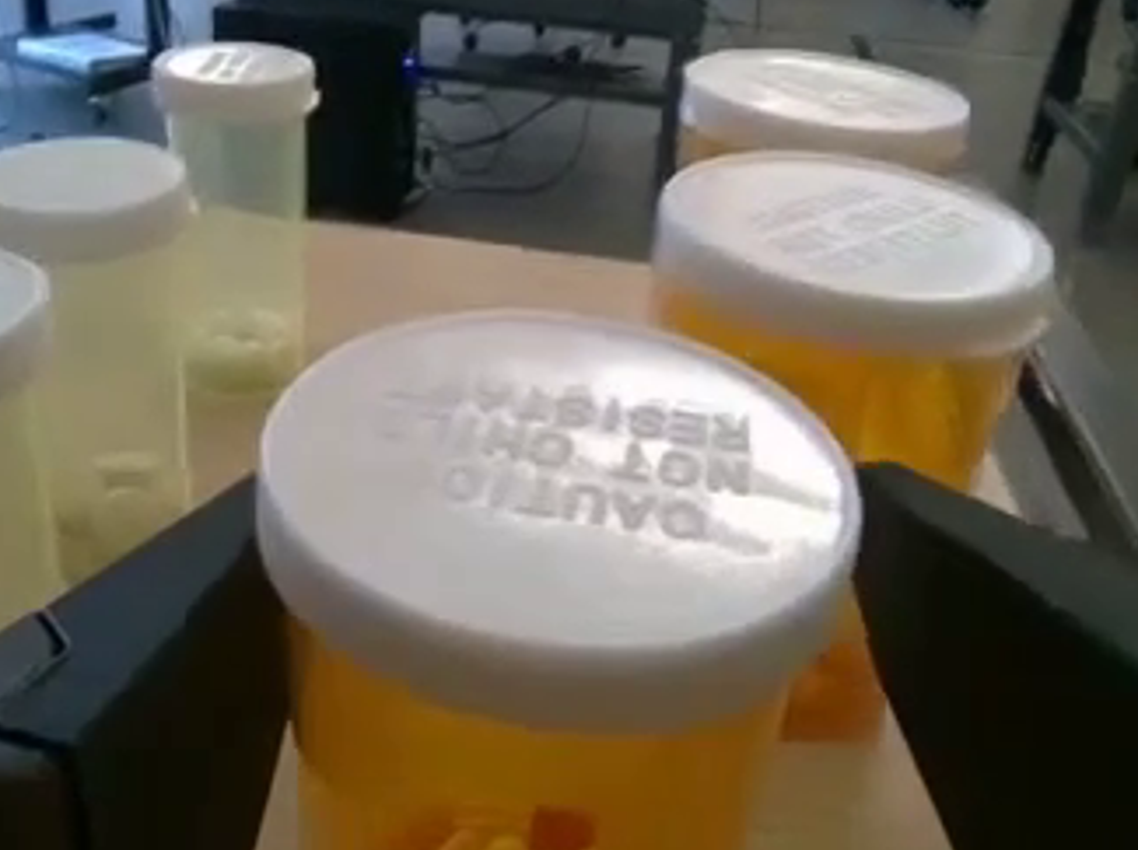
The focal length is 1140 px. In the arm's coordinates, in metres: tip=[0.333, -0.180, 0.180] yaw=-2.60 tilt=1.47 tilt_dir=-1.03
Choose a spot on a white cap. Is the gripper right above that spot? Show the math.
White cap: pixel (554, 526)
Where the gripper would land: (598, 511)
Offset right in the image ≈ -0.007 m
Offset up in the image ≈ -0.025 m
Image right, in the arm's axes = (cos(yaw), sin(yaw)) = (cos(-2.60), sin(-2.60)) = (-0.857, -0.516)
Image up, in the arm's axes = (-sin(yaw), cos(yaw)) = (0.516, -0.857)
Move = offset right * image right + offset up * image up = -0.007 * (-0.857, -0.516) + (-0.025) * (0.516, -0.857) = (-0.007, 0.025) m
New position = tip + move = (0.333, -0.180) + (-0.007, 0.025) = (0.326, -0.155) m
Length of the move = sqrt((-0.007)^2 + 0.025^2) = 0.026 m
Lined up (within 0.02 m)? 0.026 >= 0.02, so no
